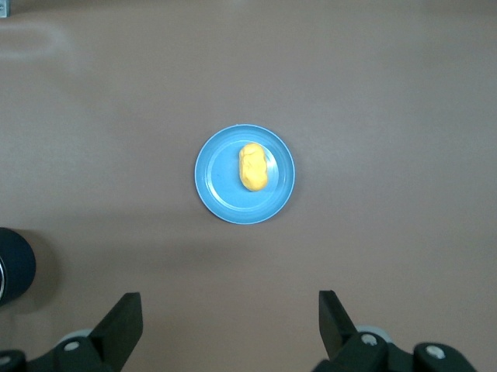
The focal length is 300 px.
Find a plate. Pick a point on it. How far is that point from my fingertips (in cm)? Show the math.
Where the fingertips would meet: at (230, 296), depth ≈ 16.4 cm
Plate: at (241, 205), depth ≈ 60.8 cm
Ahead = object depth - fingertip depth = 60.8 - 16.4 = 44.4 cm
Right of the fingertips ≈ -0.8 cm
Down from the fingertips ≈ -2.2 cm
Total distance = √(ahead² + right² + down²) = √(44.4² + (-0.8)² + (-2.2)²) = 44.5 cm
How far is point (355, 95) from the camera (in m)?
0.608
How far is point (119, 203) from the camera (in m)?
0.621
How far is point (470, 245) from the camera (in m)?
0.617
